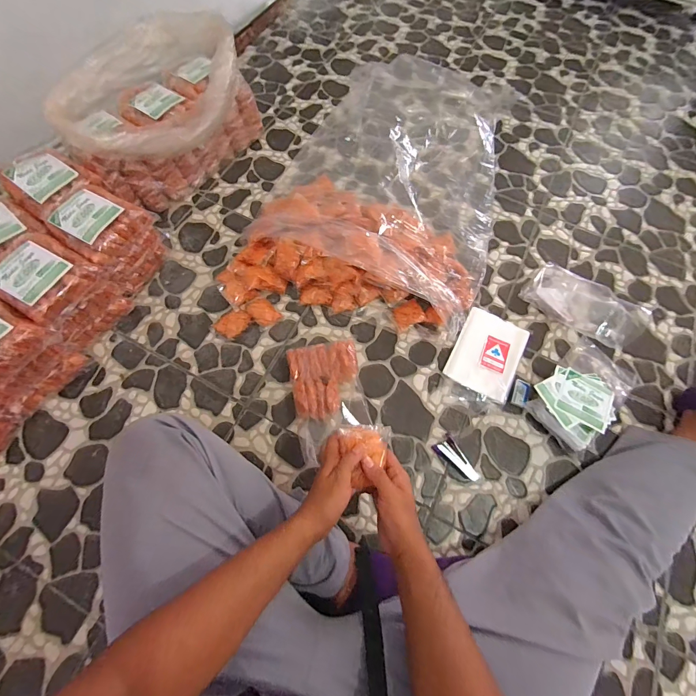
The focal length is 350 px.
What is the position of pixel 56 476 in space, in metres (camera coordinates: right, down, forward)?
(-0.530, 0.232, 0.621)

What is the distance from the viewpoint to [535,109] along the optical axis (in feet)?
3.553

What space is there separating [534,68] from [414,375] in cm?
118.1

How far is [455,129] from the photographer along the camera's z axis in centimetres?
98.7

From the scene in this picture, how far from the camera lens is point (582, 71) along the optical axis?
3.781 ft

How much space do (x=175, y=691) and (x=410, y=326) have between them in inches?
25.92

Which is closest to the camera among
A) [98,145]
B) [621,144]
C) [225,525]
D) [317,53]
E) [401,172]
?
[225,525]

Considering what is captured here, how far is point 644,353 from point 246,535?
89.4 cm

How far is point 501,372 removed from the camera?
0.744m

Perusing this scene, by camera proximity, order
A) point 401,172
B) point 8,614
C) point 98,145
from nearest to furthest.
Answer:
point 8,614 < point 98,145 < point 401,172

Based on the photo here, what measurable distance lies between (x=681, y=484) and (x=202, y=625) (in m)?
0.747

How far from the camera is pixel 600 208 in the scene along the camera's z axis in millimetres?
952

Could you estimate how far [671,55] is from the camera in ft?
4.007

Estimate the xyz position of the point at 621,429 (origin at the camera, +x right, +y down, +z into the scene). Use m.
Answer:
(0.556, 0.163, 0.736)

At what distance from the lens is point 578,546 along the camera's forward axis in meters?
0.538

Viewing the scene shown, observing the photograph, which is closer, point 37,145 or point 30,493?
point 30,493

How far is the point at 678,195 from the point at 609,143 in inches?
9.39

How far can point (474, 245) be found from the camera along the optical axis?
816mm

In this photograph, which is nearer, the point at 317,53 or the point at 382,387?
the point at 382,387

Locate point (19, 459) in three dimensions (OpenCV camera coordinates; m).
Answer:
(-0.604, 0.203, 0.626)

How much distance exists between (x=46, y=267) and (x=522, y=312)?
37.62 inches

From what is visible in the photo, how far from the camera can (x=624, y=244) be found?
0.906 meters
